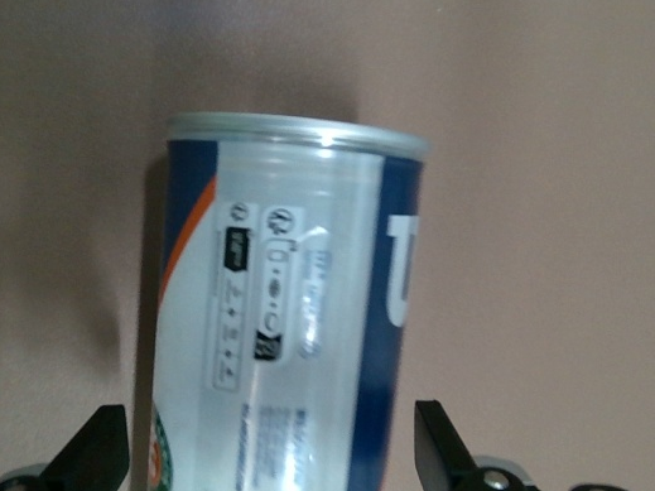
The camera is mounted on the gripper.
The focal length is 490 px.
Centering the tool tip on the can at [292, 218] calls for a sideways translation of 0.007 m right.
Seen from the wrist camera, the can sits off the gripper axis vertically, at 0.069 m up.
The distance between the lens and the can is 0.120 m.
